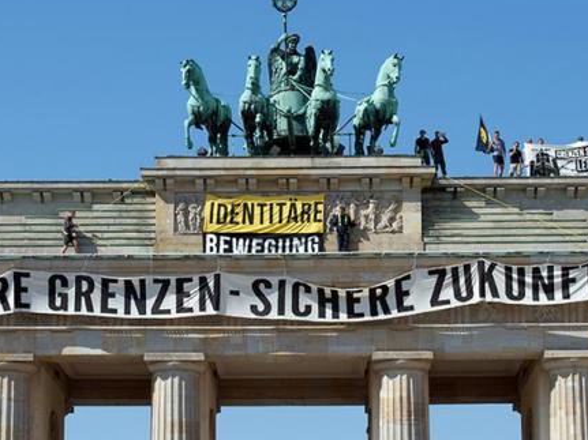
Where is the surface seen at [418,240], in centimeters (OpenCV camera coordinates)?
(389, 64, 6719)

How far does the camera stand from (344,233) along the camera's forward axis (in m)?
66.9

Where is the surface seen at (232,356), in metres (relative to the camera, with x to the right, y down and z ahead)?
(-1.90, 4.22, 66.25)

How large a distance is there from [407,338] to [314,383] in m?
8.01

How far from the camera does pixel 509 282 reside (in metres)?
65.9

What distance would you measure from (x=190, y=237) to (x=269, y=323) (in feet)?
12.4

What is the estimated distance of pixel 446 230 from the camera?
67689 millimetres

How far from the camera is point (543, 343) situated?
66.0m

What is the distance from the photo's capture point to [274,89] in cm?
7237

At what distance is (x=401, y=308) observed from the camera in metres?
65.9

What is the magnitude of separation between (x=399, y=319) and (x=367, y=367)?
10.1 feet

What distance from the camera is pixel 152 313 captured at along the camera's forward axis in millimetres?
66063

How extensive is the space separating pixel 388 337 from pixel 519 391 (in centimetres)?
844

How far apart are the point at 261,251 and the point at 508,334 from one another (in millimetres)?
8116

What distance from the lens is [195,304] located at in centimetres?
6594

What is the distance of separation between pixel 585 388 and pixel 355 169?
9921 mm

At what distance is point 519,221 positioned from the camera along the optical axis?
68127 mm

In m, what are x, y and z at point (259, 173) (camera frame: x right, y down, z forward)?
(-1.08, -1.46, 67.56)
